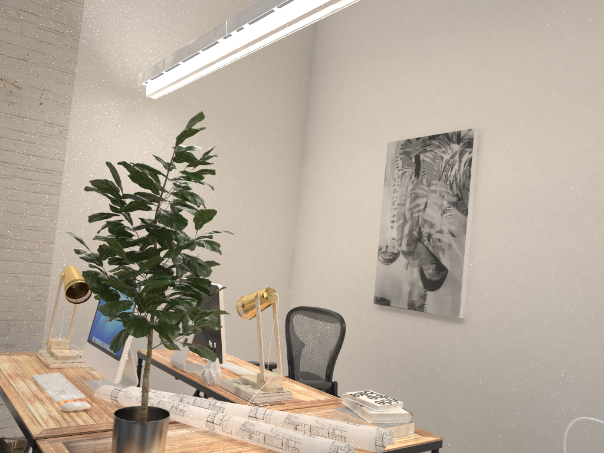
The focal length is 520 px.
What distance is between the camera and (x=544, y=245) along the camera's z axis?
2880mm

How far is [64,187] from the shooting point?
350 centimetres

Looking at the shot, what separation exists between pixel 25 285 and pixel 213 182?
154 cm

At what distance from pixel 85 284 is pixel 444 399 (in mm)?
2231

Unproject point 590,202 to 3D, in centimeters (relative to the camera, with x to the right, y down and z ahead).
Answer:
(150, -17, 271)

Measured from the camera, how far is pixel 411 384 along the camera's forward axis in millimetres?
3488

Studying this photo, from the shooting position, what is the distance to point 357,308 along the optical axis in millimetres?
3962

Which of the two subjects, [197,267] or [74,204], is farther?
[74,204]

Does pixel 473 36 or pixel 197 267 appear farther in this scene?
pixel 473 36

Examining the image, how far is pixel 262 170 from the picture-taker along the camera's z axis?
14.6ft

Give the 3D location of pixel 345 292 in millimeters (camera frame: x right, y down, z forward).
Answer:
(343, 455, 4085)

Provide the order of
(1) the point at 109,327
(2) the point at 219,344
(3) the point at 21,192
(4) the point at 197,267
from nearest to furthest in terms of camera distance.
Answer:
(4) the point at 197,267 → (1) the point at 109,327 → (2) the point at 219,344 → (3) the point at 21,192

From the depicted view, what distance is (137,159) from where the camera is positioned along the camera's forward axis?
380cm

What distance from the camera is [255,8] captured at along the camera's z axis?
2.33m

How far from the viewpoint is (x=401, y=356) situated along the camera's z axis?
11.7ft

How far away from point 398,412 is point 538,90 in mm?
2048

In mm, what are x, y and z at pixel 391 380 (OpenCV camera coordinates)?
(620, 1010, 3627)

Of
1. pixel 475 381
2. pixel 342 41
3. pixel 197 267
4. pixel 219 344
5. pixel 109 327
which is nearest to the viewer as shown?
pixel 197 267

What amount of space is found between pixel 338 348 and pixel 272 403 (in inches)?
35.8

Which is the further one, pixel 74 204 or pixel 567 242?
pixel 74 204

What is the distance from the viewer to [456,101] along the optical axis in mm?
3457

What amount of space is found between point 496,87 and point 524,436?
6.71ft

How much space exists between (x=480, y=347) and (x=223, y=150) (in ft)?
8.00
